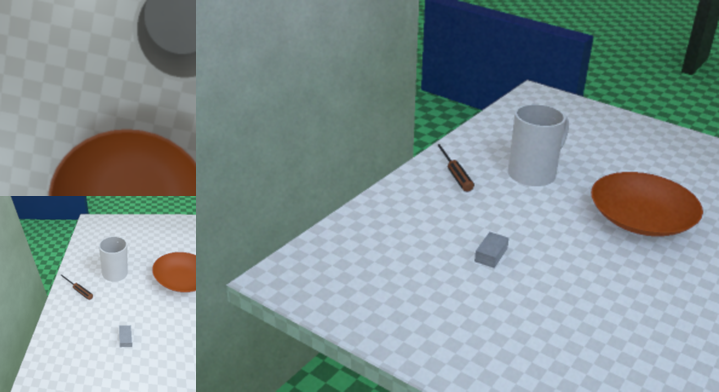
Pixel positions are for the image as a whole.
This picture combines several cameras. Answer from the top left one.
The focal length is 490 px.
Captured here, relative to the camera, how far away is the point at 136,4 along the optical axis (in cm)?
46.0

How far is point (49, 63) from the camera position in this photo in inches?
19.19

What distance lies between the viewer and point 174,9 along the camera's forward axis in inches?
17.80

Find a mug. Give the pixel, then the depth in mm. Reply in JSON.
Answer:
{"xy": [189, 28], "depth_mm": 455}

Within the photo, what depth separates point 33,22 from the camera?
47.9cm
